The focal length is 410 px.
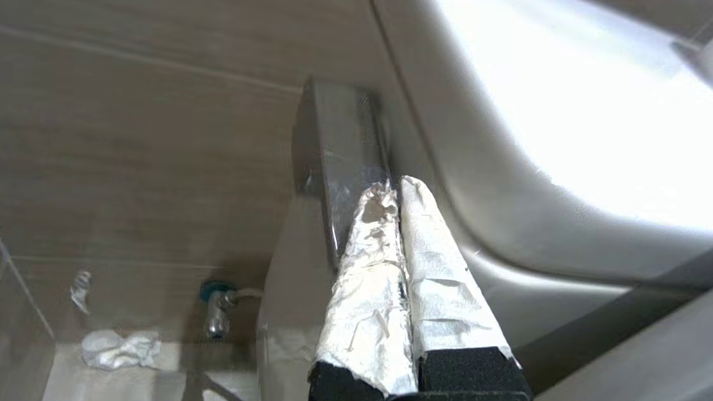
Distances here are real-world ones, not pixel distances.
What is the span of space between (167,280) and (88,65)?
33.4 cm

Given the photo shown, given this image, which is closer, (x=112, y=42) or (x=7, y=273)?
(x=112, y=42)

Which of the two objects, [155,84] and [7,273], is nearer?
[155,84]

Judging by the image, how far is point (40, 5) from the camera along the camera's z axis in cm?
28.1

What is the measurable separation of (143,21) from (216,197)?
20.4 centimetres

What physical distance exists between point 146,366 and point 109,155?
1.508ft

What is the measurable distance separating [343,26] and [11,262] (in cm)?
48.3

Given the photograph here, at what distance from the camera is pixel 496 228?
0.126 metres

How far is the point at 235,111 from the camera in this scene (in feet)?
1.227

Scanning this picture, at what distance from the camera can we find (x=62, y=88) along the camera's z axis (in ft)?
1.081

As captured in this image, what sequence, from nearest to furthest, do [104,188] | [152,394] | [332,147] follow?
[332,147] < [104,188] < [152,394]

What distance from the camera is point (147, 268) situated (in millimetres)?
537

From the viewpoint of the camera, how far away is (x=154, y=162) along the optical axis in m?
0.403

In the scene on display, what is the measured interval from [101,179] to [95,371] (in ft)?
1.376

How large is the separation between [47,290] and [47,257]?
0.263 ft

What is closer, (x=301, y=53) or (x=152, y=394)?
(x=301, y=53)

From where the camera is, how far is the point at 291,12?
315mm

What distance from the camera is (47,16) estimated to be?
286mm

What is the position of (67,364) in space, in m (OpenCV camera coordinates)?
(-0.468, 0.265, 0.638)

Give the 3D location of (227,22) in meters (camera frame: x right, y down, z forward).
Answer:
(-0.097, -0.135, 0.311)

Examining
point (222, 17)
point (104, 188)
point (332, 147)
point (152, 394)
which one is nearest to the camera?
point (332, 147)

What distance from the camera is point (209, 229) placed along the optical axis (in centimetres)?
49.9

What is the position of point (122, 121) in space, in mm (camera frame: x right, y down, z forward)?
(-208, -70, 362)
